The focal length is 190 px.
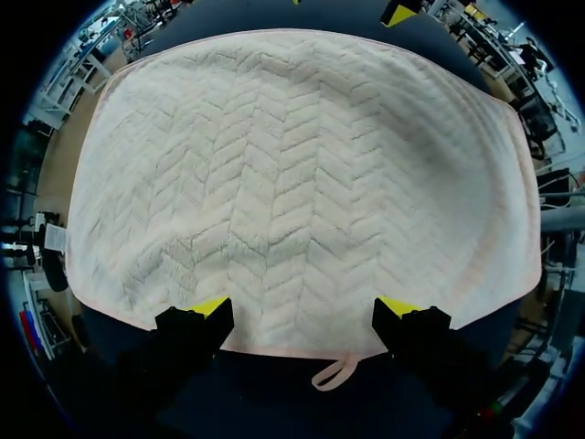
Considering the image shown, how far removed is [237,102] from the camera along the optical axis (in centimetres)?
12.8

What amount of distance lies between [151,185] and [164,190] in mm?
18

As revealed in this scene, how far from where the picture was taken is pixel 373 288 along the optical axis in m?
0.127

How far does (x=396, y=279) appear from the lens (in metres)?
0.128

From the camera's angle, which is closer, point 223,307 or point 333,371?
point 223,307

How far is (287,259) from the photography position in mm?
125

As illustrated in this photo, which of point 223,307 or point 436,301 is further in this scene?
point 436,301

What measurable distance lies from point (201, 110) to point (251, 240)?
0.384ft

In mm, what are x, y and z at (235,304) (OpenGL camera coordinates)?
(-45, -53, -121)

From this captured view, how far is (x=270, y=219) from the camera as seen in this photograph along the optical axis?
0.126 metres

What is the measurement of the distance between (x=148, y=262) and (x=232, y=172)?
9.9cm

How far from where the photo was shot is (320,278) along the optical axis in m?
0.125

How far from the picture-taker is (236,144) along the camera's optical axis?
12.7 cm

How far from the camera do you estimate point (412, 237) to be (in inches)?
5.14

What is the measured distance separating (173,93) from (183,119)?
45 millimetres

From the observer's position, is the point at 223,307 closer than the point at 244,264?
Yes

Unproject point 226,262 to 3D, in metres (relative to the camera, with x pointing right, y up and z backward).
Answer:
(-0.050, -0.024, -0.123)

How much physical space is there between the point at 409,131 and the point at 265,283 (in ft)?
0.562

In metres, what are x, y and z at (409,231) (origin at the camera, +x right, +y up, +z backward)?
(0.082, -0.004, -0.131)

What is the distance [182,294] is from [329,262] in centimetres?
11.0

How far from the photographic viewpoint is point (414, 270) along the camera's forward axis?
0.424 ft
